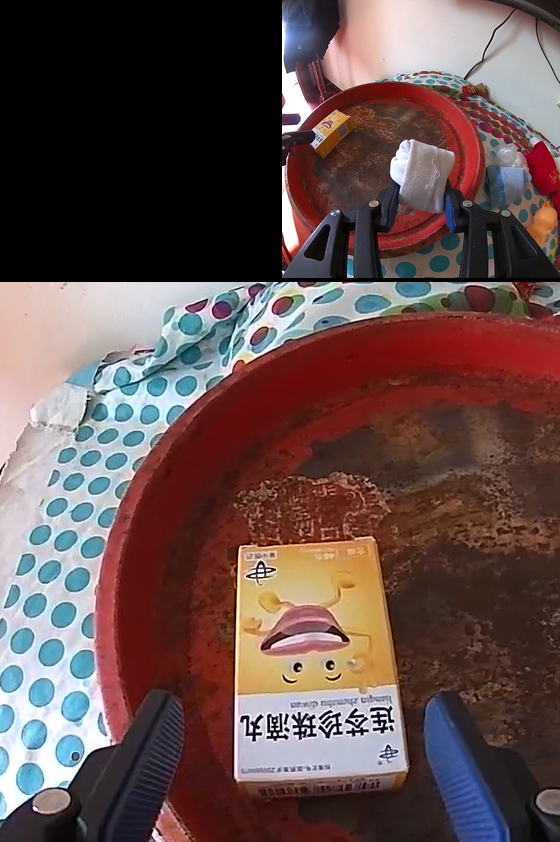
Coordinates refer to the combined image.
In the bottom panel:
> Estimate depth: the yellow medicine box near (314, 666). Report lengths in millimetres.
156
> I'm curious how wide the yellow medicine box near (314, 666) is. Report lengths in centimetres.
4.9
